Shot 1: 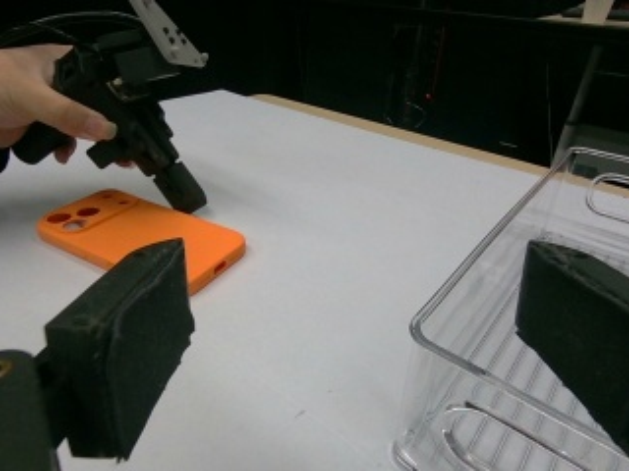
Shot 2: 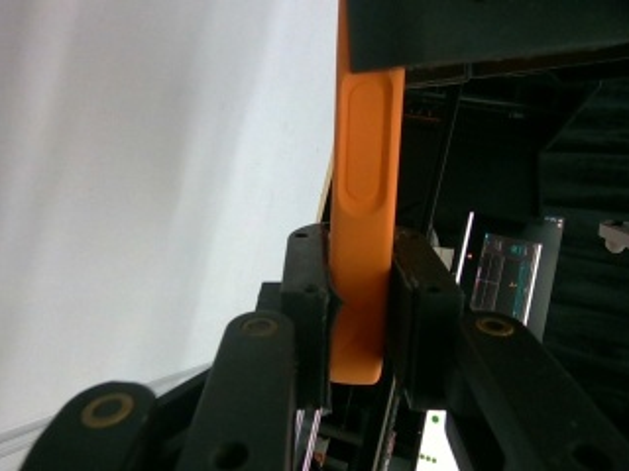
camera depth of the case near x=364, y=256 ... 8.5 centimetres
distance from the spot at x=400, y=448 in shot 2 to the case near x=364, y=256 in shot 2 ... 181.6 centimetres
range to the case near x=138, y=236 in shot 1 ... 30.9 centimetres
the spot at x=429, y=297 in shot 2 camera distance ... 7.5 centimetres
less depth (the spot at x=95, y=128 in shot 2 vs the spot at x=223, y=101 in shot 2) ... the spot at x=95, y=128 in shot 2
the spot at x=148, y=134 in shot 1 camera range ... 32.2 centimetres
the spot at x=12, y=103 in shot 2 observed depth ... 13.5 centimetres
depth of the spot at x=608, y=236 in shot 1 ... 33.3 centimetres
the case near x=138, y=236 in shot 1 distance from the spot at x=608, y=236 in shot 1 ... 36.0 centimetres
